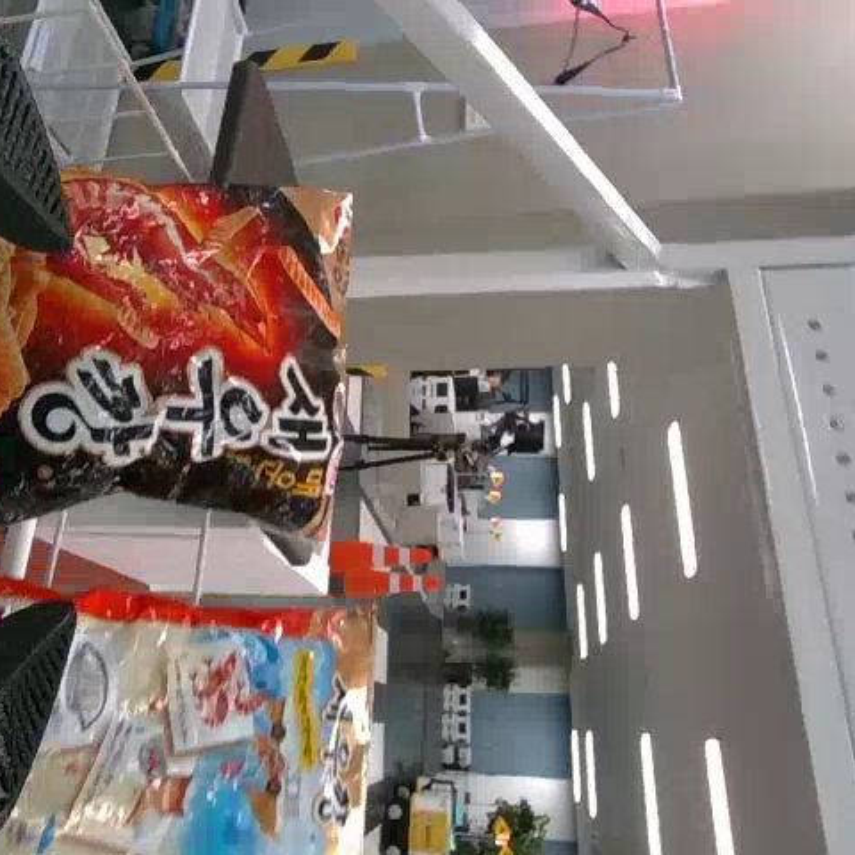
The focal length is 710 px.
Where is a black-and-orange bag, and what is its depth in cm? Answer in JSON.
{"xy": [150, 339], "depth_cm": 24.8}
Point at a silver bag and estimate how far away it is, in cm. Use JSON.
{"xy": [203, 713], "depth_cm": 25.4}
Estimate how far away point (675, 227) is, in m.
1.77
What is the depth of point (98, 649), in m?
0.25
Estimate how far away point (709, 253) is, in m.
0.33
